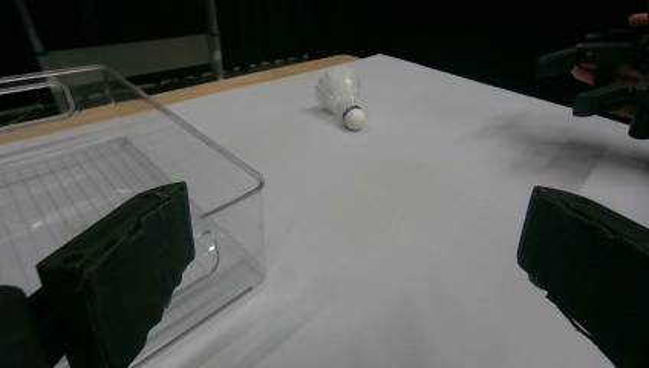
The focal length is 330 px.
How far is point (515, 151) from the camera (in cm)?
39.5
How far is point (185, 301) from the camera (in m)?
0.181
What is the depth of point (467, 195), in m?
0.314
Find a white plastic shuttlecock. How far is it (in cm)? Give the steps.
Location: (339, 83)
Endpoints: (335, 68), (343, 121)
Span in pixels = √((343 - 335)² + (121 - 68)²) = 54 px
Real span ≈ 7.0 cm
Depth = focal length × real span / span in pixels = 330 × 7.0 / 54 = 42.8 cm
